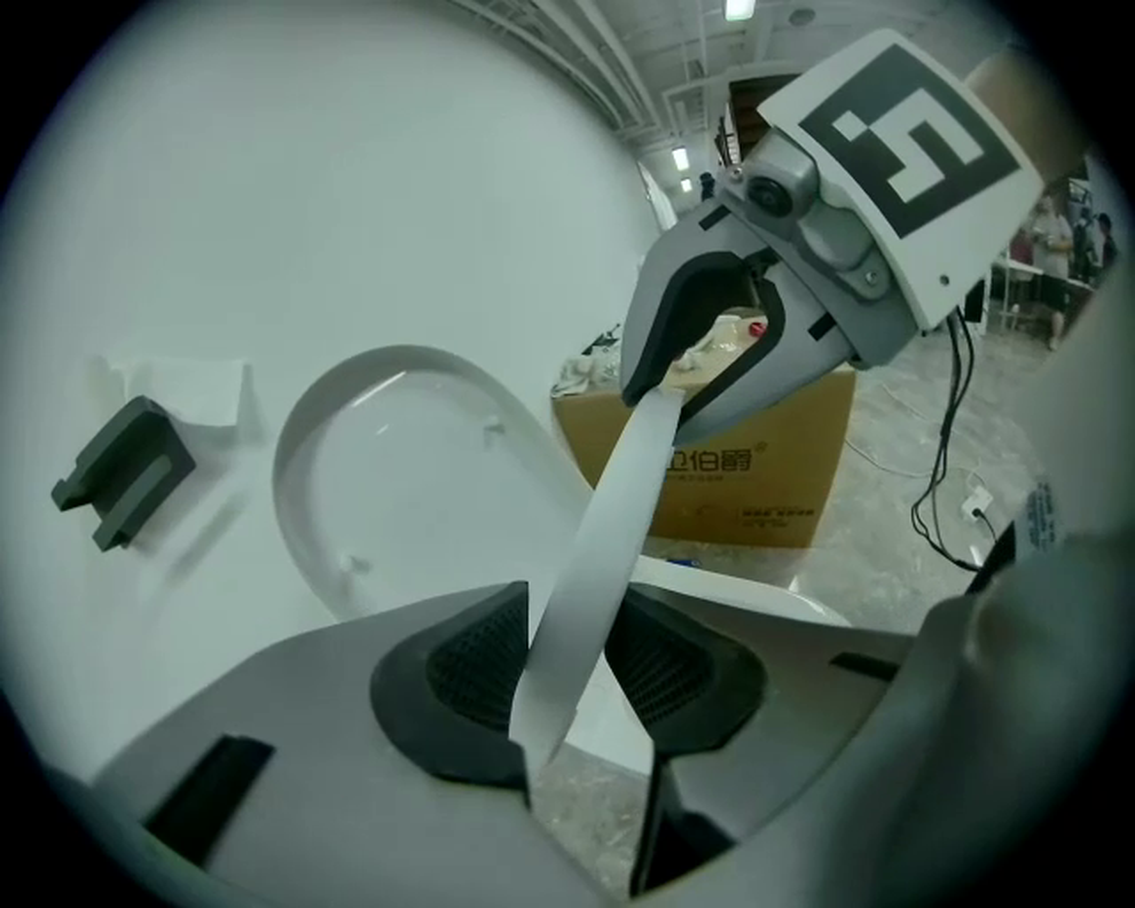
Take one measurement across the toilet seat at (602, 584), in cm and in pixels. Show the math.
Physical size ≈ 2.3 cm
Opposite edges: (564, 568), (623, 593)
Apparent size = sqrt((623 - 564)^2 + (593 - 568)^2) = 64 px
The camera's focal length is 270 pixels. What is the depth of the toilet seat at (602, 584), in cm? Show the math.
Distance = focal length * physical size / apparent size = 270 * 2.3 / 64 = 9.7 cm
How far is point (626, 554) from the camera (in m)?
0.093
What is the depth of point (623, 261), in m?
1.496
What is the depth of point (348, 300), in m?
0.353
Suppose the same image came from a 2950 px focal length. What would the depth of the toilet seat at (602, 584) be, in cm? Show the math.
Distance = focal length * physical size / apparent size = 2950 * 2.3 / 64 = 106.0 cm
